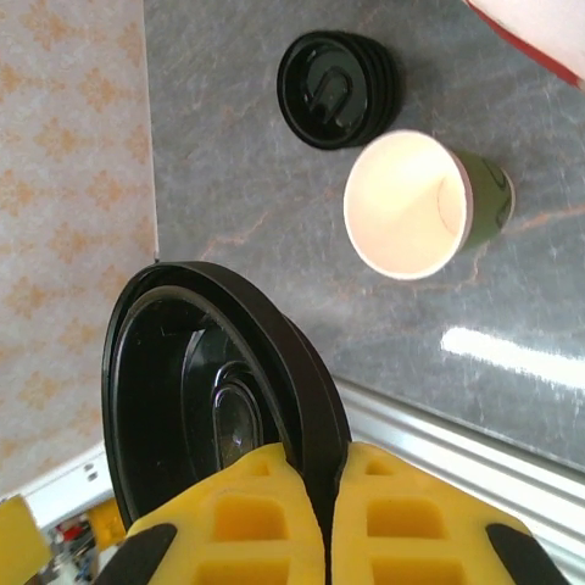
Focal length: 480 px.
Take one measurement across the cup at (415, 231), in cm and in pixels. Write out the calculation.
Actual size ≈ 8.2 cm
Endpoints: (397, 279), (448, 150)
Size in pixels = √((448 − 397)² + (279 − 150)²) = 139 px
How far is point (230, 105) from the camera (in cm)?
54.0
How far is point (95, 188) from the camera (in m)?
0.700
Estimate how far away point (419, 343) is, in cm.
42.8
